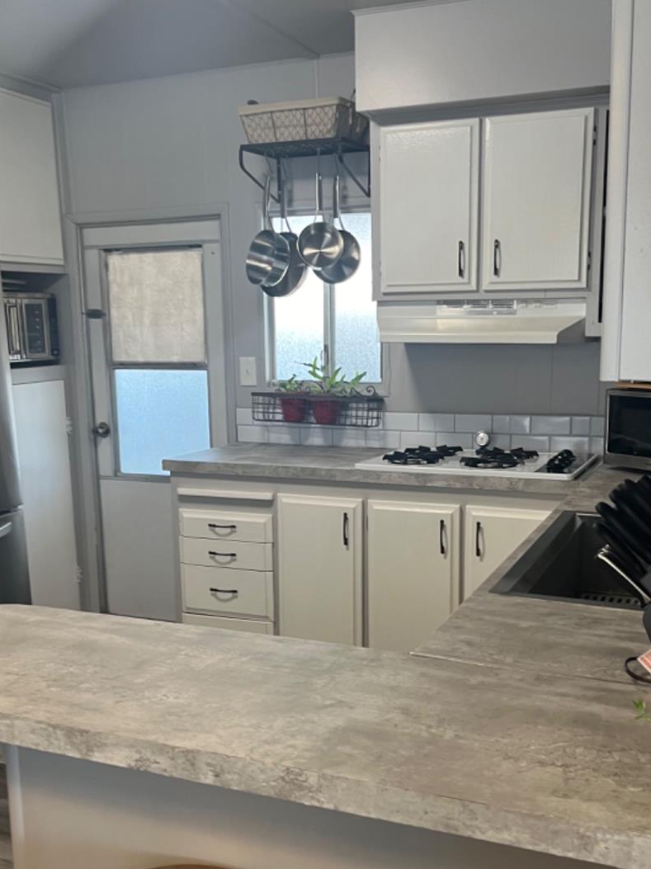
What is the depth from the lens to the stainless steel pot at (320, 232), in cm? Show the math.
Opposite edges: (315, 175), (342, 253)
Physical size across the view: about 32.5 cm
Apparent size = sqrt((342 - 315)^2 + (253 - 175)^2) = 83 px
Focal length: about 930 px
Depth = focal length * physical size / apparent size = 930 * 32.5 / 83 = 364.2 cm
